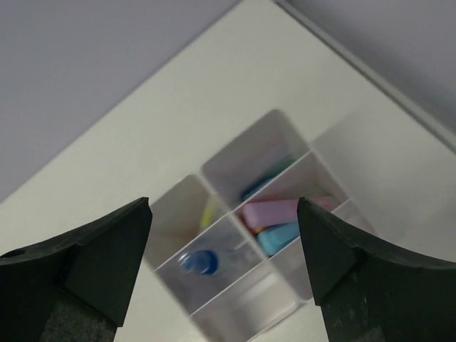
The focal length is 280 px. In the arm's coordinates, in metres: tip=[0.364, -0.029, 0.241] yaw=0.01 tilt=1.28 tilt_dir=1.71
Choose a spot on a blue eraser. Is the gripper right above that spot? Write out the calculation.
Blue eraser: at (282, 238)
Going straight down, the gripper lands at: (285, 236)
Error right in the image ≈ -0.003 m
Error up in the image ≈ -0.001 m
Image right, in the arm's axes = (cos(yaw), sin(yaw)) = (cos(0.01), sin(0.01)) = (1.000, 0.010)
Image up, in the arm's axes = (-sin(yaw), cos(yaw)) = (-0.010, 1.000)
Move = error right × image right + error up × image up = -0.003 × (1.000, 0.010) + (-0.001) × (-0.010, 1.000) = (-0.003, -0.001) m
New position = tip + move = (0.364, -0.029) + (-0.003, -0.001) = (0.361, -0.030) m
Distance to move = √((-0.003)² + (-0.001)²) = 0.003 m
Lined up (within 0.02 m)? 0.003 < 0.02, so yes
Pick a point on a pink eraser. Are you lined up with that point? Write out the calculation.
Pink eraser: at (274, 213)
Going straight down, the gripper lands at: (285, 236)
Error right in the image ≈ -0.005 m
Error up in the image ≈ 0.020 m
Image right, in the arm's axes = (cos(yaw), sin(yaw)) = (cos(0.01), sin(0.01)) = (1.000, 0.010)
Image up, in the arm's axes = (-sin(yaw), cos(yaw)) = (-0.010, 1.000)
Move = error right × image right + error up × image up = -0.005 × (1.000, 0.010) + 0.020 × (-0.010, 1.000) = (-0.005, 0.020) m
New position = tip + move = (0.364, -0.029) + (-0.005, 0.020) = (0.359, -0.009) m
Distance to move = √((-0.005)² + 0.020²) = 0.021 m
Lined up (within 0.02 m)? 0.021 ≥ 0.02, so no
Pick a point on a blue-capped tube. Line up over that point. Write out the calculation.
Blue-capped tube: at (199, 261)
Going straight down, the gripper lands at: (285, 236)
Error right in the image ≈ -0.069 m
Error up in the image ≈ -0.022 m
Image right, in the arm's axes = (cos(yaw), sin(yaw)) = (cos(0.01), sin(0.01)) = (1.000, 0.010)
Image up, in the arm's axes = (-sin(yaw), cos(yaw)) = (-0.010, 1.000)
Move = error right × image right + error up × image up = -0.069 × (1.000, 0.010) + (-0.022) × (-0.010, 1.000) = (-0.069, -0.023) m
New position = tip + move = (0.364, -0.029) + (-0.069, -0.023) = (0.295, -0.052) m
Distance to move = √((-0.069)² + (-0.023)²) = 0.073 m
Lined up already (within 0.02 m)? 0.073 ≥ 0.02, so no
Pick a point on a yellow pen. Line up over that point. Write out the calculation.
Yellow pen: at (209, 211)
Going straight down, the gripper lands at: (285, 236)
Error right in the image ≈ -0.064 m
Error up in the image ≈ 0.024 m
Image right, in the arm's axes = (cos(yaw), sin(yaw)) = (cos(0.01), sin(0.01)) = (1.000, 0.010)
Image up, in the arm's axes = (-sin(yaw), cos(yaw)) = (-0.010, 1.000)
Move = error right × image right + error up × image up = -0.064 × (1.000, 0.010) + 0.024 × (-0.010, 1.000) = (-0.064, 0.023) m
New position = tip + move = (0.364, -0.029) + (-0.064, 0.023) = (0.300, -0.006) m
Distance to move = √((-0.064)² + 0.023²) = 0.068 m
Lined up already (within 0.02 m)? 0.068 ≥ 0.02, so no
